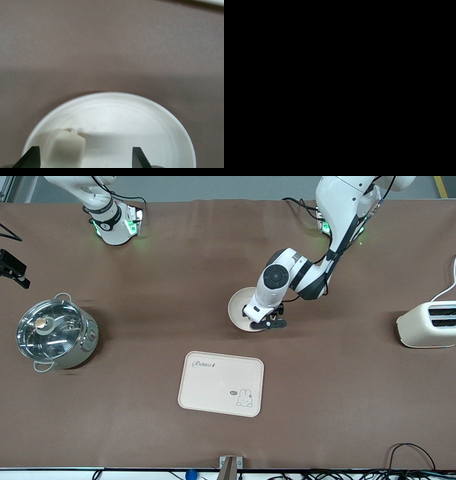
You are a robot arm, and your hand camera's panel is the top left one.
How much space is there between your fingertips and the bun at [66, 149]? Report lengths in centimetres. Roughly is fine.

2

